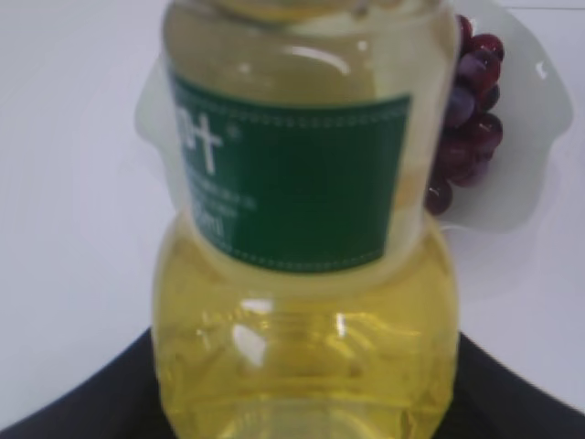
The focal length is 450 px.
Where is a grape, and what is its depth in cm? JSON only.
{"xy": [488, 41], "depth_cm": 21.2}
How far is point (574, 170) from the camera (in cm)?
26.0
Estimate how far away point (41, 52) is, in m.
0.363
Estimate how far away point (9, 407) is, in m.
0.221
